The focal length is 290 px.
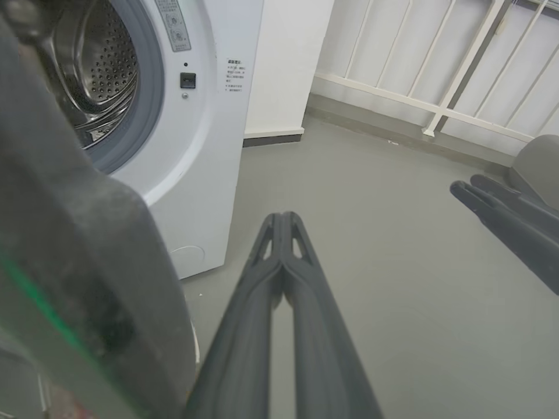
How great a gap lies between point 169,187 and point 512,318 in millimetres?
1000

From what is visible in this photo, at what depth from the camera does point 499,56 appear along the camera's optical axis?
1466 mm

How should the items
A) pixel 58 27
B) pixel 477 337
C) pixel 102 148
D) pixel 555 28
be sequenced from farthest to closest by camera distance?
1. pixel 555 28
2. pixel 477 337
3. pixel 58 27
4. pixel 102 148

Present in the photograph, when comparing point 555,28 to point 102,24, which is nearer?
point 102,24

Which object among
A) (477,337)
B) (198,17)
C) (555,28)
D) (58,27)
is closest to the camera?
(198,17)

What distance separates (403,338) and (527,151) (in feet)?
4.482

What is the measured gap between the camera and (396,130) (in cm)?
170.4

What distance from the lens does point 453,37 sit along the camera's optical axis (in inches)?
57.85

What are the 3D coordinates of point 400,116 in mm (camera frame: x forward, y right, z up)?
(1831, 800, 617)

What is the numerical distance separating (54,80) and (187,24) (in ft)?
1.520

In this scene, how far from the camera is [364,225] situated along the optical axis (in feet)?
3.322

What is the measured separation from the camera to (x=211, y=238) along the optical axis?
64.0 centimetres

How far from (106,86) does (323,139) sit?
1.024 m

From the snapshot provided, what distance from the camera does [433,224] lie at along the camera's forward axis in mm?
1095

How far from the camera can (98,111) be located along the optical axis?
720mm

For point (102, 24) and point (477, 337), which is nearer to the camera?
point (102, 24)

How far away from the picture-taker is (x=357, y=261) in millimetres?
870

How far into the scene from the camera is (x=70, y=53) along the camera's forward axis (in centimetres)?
61.7

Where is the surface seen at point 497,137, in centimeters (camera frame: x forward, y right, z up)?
(173.5, 140.8, 47.0)

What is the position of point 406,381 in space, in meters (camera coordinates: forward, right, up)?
(0.619, 0.279, -0.381)

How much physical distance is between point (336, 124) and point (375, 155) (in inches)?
13.85

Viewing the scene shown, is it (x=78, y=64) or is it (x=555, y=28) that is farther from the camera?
(x=555, y=28)

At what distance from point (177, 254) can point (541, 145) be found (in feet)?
5.653
